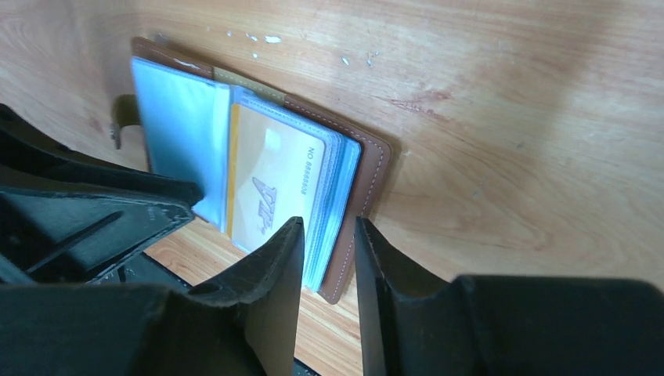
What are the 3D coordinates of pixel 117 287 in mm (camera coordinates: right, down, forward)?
(-22, 10, 34)

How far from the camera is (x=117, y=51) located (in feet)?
0.702

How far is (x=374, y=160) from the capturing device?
147mm

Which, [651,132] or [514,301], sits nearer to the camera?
[514,301]

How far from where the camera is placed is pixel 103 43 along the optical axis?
21.8 centimetres

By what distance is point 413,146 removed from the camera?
136 mm

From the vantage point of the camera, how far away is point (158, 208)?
0.179 meters

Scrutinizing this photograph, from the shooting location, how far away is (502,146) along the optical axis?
0.119 m

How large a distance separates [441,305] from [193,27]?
0.606 feet

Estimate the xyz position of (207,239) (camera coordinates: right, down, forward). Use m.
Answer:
(-0.089, 0.039, 0.245)

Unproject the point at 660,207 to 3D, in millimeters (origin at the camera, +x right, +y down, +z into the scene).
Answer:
(102, 7, 102)

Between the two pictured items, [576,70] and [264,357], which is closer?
[264,357]

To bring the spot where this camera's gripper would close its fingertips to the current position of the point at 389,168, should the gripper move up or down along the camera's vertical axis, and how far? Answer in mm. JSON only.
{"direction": "up", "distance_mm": 26}

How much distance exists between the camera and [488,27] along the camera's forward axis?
0.351 feet

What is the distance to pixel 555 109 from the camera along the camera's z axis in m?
0.106

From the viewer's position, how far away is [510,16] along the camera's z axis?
4.06 inches

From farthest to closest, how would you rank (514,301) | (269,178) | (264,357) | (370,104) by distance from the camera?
(269,178) → (370,104) → (264,357) → (514,301)

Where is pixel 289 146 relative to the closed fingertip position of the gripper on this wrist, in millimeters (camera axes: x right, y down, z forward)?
(-12, -36, 8)

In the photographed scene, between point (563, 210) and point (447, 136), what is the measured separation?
0.154ft

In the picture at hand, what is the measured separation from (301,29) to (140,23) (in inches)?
4.47

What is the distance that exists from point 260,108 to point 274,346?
113 millimetres

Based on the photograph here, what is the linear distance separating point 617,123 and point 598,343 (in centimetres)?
9.9

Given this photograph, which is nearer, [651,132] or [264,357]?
[264,357]

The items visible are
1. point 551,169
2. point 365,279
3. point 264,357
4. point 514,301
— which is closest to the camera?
point 514,301

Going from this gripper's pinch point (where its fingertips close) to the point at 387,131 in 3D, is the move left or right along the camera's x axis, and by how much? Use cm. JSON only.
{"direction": "right", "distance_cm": 3.0}

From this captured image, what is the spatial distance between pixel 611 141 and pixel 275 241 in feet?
0.360

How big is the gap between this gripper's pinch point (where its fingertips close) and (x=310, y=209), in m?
0.016
